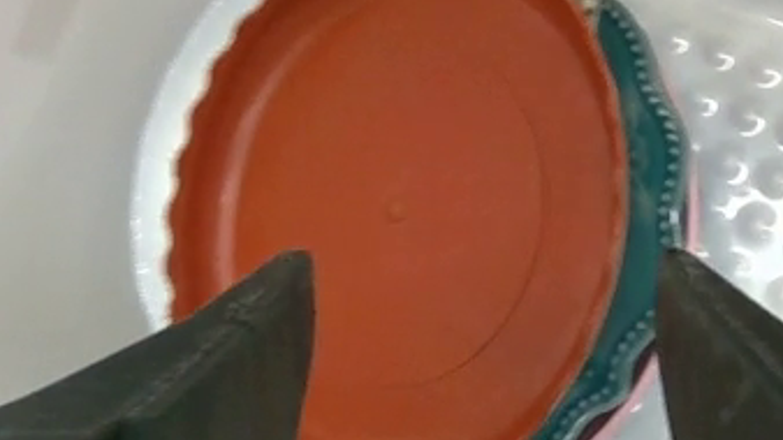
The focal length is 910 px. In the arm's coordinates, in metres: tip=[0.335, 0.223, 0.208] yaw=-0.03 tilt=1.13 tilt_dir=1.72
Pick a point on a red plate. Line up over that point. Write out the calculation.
Red plate: pixel (399, 214)
Going straight down, the gripper lands at: (612, 302)
Gap right in the picture ≈ -0.070 m
Gap up in the picture ≈ 0.029 m
Picture right, in the arm's axes = (cos(yaw), sin(yaw)) = (cos(-0.03), sin(-0.03)) = (1.000, -0.030)
Picture up, in the arm's axes = (-sin(yaw), cos(yaw)) = (0.030, 1.000)
Move = gap right × picture right + gap up × picture up = -0.070 × (1.000, -0.030) + 0.029 × (0.030, 1.000) = (-0.069, 0.031) m
Target = tip + move = (0.335, 0.223) + (-0.069, 0.031) = (0.266, 0.254) m
Distance to move = √((-0.069)² + 0.031²) = 0.076 m
Lined up before the move (within 0.02 m)? 0.076 ≥ 0.02, so no
